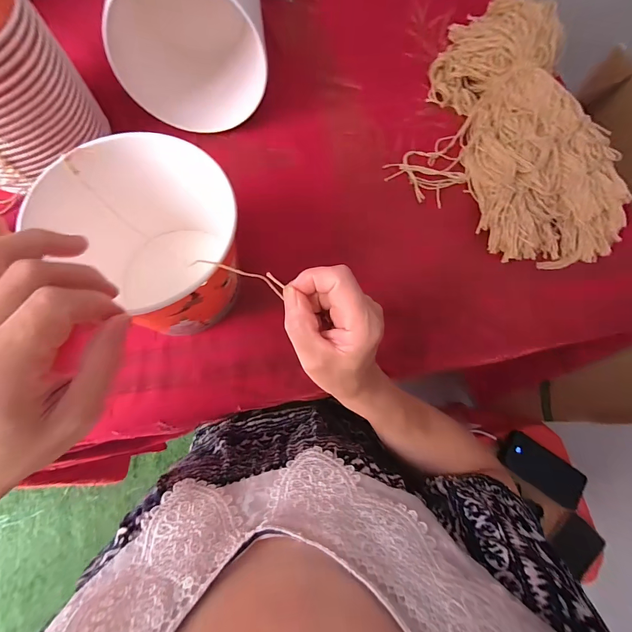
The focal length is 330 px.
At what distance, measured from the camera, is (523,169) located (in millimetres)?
412

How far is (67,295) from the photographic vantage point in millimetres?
166

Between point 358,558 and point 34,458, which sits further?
point 358,558

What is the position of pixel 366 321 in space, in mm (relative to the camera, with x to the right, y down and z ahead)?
(35, 4, 228)

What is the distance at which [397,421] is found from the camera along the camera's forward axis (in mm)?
299

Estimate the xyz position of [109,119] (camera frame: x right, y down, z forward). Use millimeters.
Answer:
(-280, -267, 449)

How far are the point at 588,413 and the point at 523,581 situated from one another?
71.2 centimetres

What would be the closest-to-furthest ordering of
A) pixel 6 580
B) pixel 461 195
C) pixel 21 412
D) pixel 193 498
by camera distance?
1. pixel 21 412
2. pixel 193 498
3. pixel 461 195
4. pixel 6 580

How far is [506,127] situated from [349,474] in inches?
18.17

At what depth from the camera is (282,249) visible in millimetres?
374

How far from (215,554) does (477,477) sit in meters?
0.241

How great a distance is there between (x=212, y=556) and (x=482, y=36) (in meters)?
0.678

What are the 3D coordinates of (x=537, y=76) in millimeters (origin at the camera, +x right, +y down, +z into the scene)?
(284, -307, 424)

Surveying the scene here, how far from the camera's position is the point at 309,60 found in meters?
0.493

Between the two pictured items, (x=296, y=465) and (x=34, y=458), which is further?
(x=296, y=465)

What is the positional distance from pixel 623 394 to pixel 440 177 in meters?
0.578

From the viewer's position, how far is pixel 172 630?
180mm

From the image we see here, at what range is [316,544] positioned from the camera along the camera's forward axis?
0.699ft

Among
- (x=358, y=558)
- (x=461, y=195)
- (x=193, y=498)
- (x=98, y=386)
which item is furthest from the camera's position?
(x=461, y=195)

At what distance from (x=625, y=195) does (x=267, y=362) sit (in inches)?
18.98

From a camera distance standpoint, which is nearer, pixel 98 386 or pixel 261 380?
pixel 98 386

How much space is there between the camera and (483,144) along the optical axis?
434mm

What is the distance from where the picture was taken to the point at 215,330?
0.380 meters
